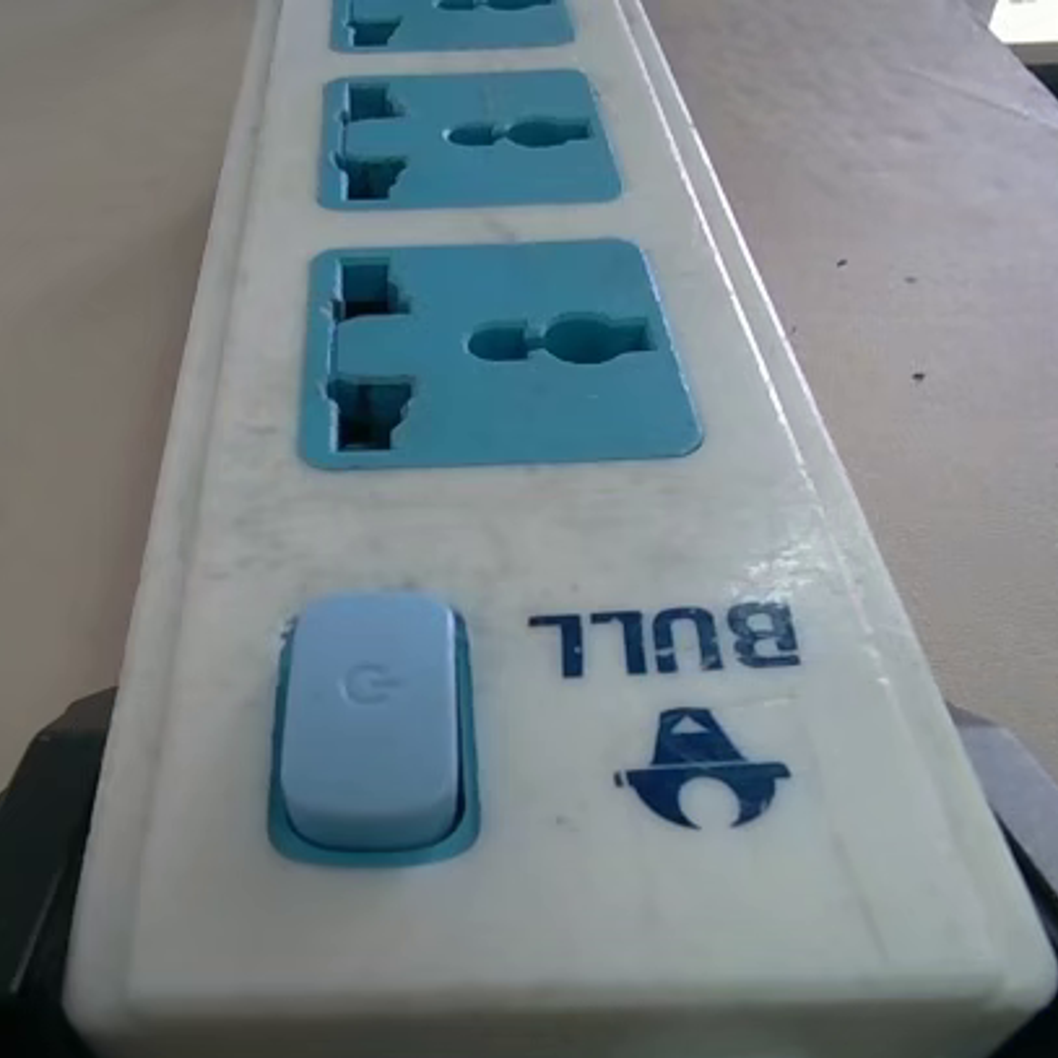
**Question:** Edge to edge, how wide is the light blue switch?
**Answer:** About 0.01 meters.

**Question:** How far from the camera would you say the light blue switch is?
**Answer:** Depth: 0.06 meters.

